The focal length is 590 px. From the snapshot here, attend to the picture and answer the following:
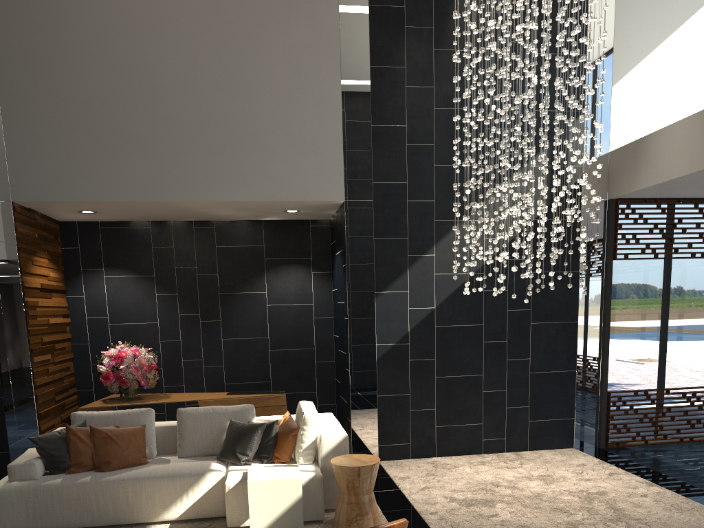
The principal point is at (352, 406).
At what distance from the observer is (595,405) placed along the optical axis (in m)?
6.91

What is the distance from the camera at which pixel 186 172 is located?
5.85 m

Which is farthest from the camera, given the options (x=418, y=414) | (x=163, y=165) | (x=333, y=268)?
(x=333, y=268)

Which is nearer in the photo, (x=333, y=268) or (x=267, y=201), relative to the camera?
(x=267, y=201)

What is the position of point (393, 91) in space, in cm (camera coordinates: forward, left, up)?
(602, -42, 320)

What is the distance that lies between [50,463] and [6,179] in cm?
285

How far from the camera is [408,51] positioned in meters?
5.98

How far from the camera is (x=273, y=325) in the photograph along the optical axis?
748 cm

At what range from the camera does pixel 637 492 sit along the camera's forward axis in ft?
17.3

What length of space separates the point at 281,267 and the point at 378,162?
1.88 meters

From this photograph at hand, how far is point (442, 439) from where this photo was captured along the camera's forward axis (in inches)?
264

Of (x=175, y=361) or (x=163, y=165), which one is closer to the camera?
(x=163, y=165)

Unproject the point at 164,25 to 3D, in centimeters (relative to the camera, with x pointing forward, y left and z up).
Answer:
(561, 177, 360)

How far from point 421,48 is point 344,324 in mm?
2883

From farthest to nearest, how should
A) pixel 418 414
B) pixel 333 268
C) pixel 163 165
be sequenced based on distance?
1. pixel 333 268
2. pixel 418 414
3. pixel 163 165

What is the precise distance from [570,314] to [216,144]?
419cm

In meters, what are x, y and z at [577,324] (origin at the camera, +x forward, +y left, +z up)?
(6.72, -2.56, 0.93)

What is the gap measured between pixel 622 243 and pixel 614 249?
0.32ft

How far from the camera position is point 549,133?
6.33 meters

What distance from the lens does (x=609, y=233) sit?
21.5 ft

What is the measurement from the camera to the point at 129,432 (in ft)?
16.7

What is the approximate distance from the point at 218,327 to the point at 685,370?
565 cm

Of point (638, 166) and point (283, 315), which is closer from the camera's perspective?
point (638, 166)
